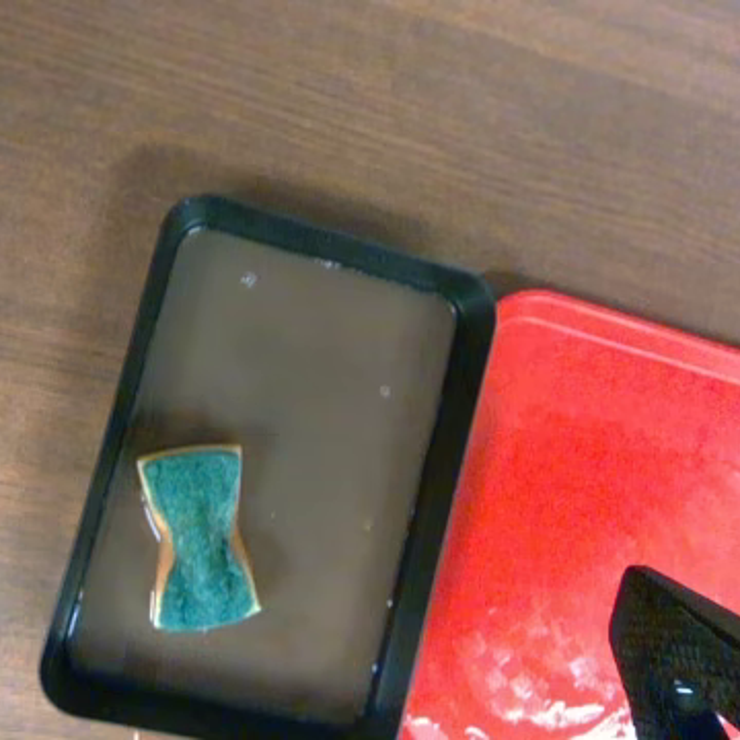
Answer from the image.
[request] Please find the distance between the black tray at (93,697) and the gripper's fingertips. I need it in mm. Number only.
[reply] 295
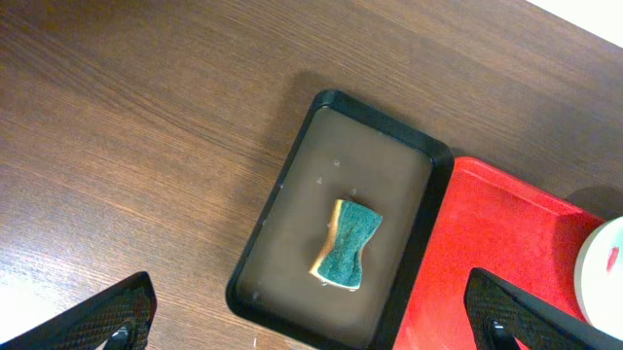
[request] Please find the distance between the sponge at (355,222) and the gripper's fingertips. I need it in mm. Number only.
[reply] 274
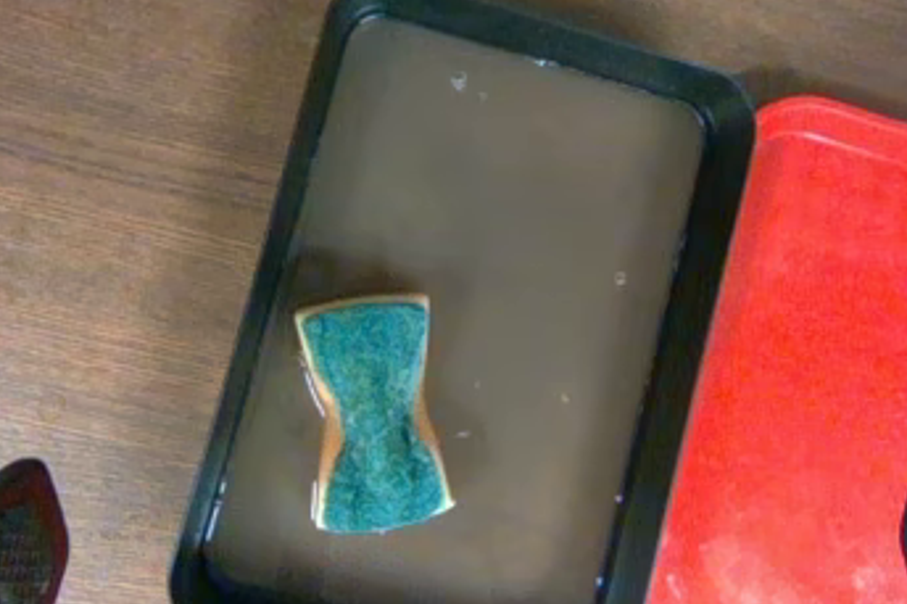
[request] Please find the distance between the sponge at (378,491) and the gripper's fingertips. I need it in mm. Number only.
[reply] 267
